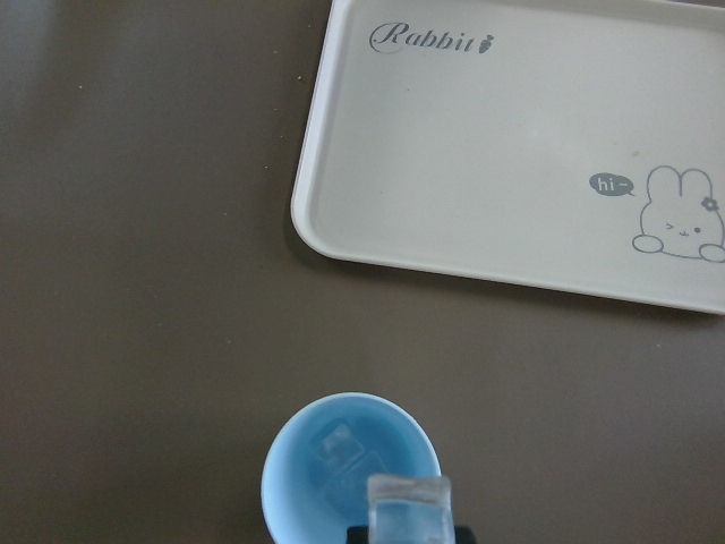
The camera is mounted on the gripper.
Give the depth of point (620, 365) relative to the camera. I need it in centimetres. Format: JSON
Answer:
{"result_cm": 31.4}
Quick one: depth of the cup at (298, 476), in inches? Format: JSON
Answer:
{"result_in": 10.7}
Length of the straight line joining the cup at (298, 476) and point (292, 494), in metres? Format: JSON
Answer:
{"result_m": 0.013}
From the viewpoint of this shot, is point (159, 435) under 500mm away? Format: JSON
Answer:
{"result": true}
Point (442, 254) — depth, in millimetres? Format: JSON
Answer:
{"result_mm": 333}
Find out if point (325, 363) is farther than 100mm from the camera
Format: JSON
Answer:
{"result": true}
